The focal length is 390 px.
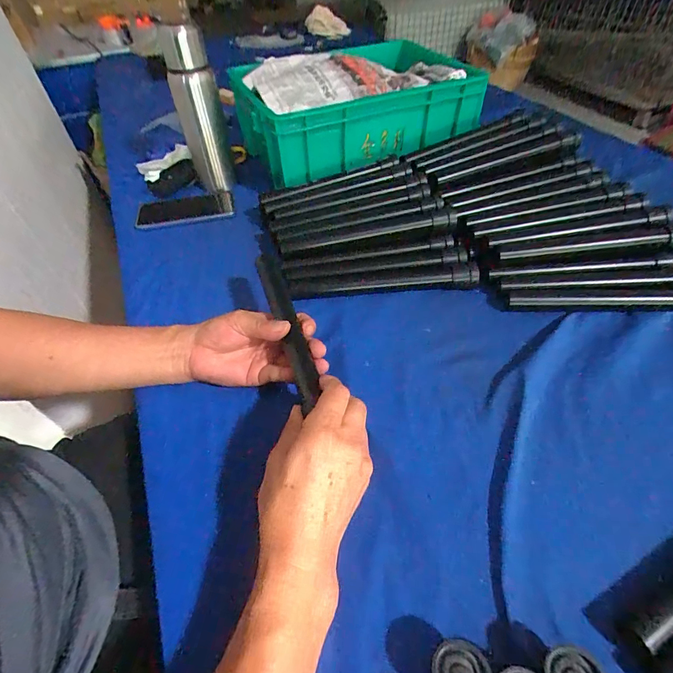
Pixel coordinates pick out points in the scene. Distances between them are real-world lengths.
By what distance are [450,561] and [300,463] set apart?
15.4cm

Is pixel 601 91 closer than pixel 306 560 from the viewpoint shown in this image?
No

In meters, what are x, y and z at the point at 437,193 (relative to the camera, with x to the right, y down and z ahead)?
(0.151, -0.213, 0.578)

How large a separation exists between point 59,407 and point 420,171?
0.869 meters

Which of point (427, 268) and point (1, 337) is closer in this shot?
point (1, 337)

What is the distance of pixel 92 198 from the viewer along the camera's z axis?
129.3 centimetres

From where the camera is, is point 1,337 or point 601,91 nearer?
point 1,337

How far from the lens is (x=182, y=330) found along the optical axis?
407 millimetres

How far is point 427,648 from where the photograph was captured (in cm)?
27.1

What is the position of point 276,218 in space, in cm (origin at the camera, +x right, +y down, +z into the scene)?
(-8.8, -17.4, 57.2)

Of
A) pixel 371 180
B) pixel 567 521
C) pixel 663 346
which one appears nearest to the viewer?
pixel 567 521

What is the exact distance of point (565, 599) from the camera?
0.288 metres

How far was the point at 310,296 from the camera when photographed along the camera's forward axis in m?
0.503

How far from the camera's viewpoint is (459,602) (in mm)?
289

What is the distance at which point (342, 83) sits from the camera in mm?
613

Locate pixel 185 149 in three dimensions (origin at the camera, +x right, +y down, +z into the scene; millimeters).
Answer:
(-279, -344, 715)

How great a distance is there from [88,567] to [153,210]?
0.543 m

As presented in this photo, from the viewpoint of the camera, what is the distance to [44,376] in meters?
0.370

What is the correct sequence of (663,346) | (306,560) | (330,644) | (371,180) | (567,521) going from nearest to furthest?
1. (306,560)
2. (330,644)
3. (567,521)
4. (663,346)
5. (371,180)

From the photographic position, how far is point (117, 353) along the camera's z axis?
1.269ft

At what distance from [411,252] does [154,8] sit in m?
2.521

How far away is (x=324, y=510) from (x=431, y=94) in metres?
0.647

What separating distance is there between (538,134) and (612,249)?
0.266 meters
